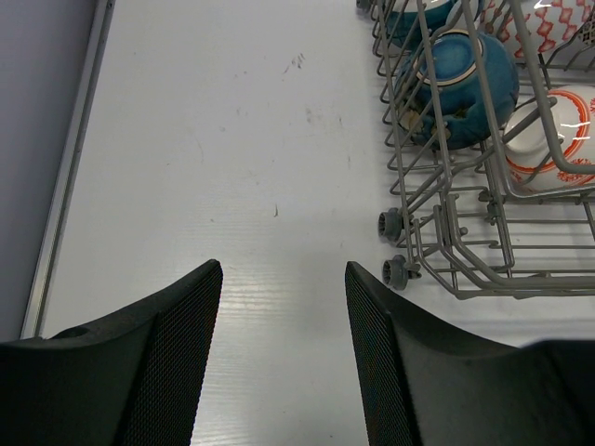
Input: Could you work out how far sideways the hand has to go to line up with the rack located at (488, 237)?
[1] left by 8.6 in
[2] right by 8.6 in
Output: [2]
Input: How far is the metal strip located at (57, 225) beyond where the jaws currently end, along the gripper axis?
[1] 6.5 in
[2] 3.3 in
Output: [1]
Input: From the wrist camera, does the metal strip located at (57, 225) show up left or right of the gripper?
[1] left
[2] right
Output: [1]
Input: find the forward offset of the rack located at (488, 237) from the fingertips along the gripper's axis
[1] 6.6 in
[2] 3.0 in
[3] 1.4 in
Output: [1]
